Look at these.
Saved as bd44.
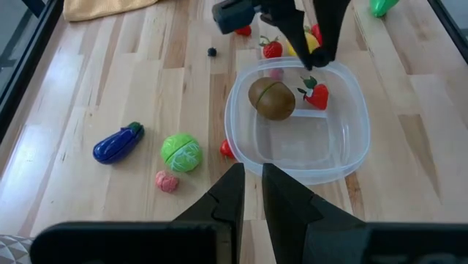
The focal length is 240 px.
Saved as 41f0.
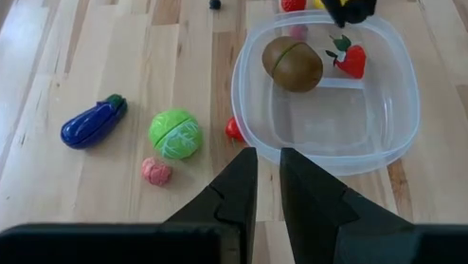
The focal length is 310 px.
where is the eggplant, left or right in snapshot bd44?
Left.

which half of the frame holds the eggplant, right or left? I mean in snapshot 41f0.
Left.

